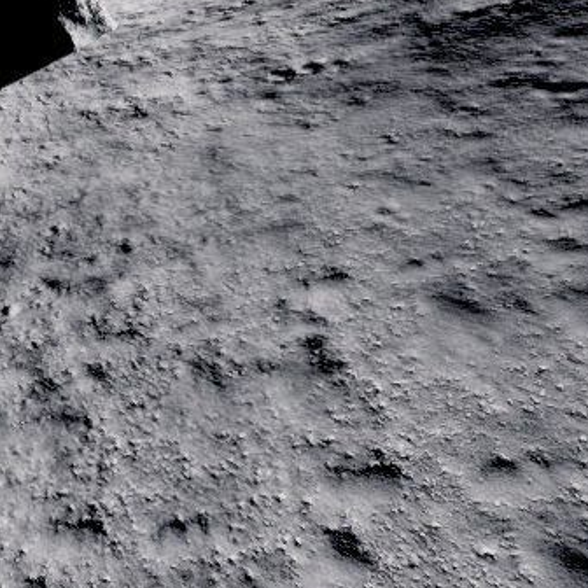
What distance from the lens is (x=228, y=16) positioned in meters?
26.5

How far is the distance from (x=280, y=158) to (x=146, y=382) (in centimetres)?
736

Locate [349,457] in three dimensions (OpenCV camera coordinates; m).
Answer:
(0.68, 2.15, 7.37)

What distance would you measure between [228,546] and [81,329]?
6154mm

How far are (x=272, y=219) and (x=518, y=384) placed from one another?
21.4 feet

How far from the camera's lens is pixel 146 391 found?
9.33m

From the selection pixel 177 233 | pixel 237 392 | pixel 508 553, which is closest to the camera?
pixel 508 553

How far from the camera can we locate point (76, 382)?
991cm

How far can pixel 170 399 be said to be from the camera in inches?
355

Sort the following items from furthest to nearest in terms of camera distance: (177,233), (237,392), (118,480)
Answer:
(177,233) > (237,392) > (118,480)

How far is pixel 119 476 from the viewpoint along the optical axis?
8.01 metres

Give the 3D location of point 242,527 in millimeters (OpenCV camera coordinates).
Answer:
(-683, 2973, 6938)

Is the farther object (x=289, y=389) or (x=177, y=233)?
(x=177, y=233)

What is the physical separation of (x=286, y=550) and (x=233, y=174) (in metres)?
10.2

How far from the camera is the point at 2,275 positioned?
13743 mm

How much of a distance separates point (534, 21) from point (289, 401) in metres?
12.9

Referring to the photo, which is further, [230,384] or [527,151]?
[527,151]

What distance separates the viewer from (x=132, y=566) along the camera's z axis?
6.86m

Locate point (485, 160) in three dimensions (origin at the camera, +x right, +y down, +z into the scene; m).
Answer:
(3.65, -2.59, 11.75)

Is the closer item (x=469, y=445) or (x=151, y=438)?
(x=469, y=445)

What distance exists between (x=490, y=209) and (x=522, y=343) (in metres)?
3.29

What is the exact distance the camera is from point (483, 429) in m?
7.22

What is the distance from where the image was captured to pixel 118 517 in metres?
7.48
